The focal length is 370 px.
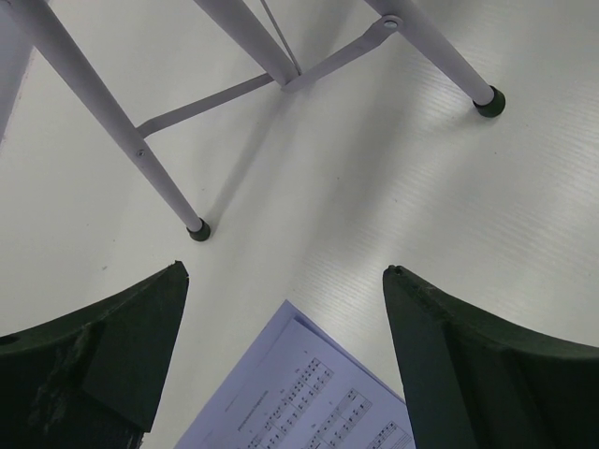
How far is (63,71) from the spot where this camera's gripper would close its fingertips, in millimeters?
129

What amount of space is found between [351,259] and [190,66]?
247mm

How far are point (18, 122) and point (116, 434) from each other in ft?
1.58

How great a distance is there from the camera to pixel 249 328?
35.1cm

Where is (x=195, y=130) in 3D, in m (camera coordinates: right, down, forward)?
(-0.106, -0.098, 0.362)

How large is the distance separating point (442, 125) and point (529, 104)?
2.52 inches

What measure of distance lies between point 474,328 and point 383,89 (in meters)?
0.27

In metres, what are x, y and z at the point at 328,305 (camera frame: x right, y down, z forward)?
(0.024, 0.068, 0.328)

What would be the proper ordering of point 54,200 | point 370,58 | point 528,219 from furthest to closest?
point 54,200
point 370,58
point 528,219

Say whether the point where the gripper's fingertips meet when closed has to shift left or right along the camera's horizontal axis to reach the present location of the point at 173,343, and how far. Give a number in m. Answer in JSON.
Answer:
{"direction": "left", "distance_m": 0.041}

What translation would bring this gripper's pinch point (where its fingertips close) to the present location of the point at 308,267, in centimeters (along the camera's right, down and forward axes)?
(1.2, 1.6, 18.3)

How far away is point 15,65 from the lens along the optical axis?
42.4 cm

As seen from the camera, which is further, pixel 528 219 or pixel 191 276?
pixel 191 276

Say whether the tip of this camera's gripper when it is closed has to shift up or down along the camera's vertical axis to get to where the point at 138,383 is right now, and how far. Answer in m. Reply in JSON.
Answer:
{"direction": "down", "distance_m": 0.026}

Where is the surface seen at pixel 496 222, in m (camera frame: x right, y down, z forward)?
(0.153, -0.005, 0.286)

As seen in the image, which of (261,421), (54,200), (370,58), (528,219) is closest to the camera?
(528,219)

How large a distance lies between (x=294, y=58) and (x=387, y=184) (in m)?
0.14

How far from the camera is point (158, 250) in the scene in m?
0.38

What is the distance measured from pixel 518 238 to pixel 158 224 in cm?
33.0

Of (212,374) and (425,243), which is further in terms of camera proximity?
(212,374)

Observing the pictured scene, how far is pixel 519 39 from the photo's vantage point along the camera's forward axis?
0.28 m

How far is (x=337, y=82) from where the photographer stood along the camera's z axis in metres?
0.32

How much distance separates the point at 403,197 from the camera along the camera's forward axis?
0.31 m

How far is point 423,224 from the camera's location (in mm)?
302

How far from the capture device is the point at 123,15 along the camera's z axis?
1.260ft

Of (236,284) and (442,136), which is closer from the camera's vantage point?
(442,136)

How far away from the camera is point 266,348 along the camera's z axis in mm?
346
